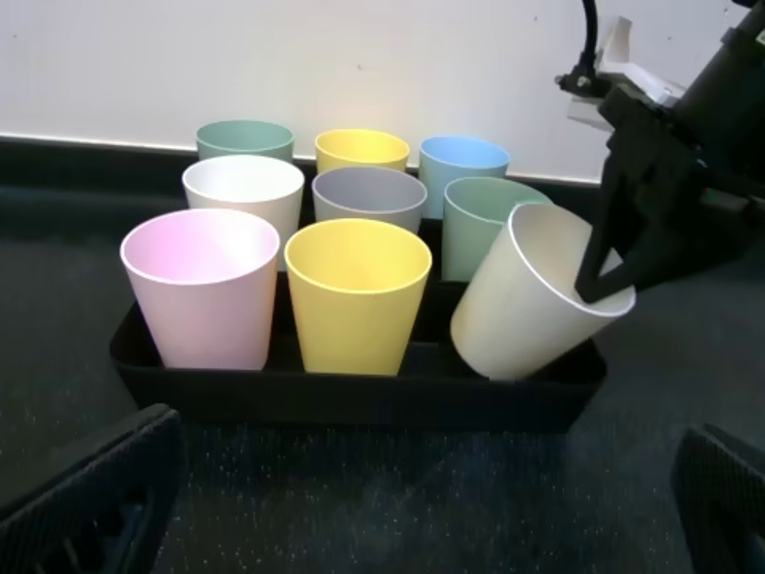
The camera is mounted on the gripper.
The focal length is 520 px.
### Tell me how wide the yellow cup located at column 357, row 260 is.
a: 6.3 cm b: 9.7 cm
a

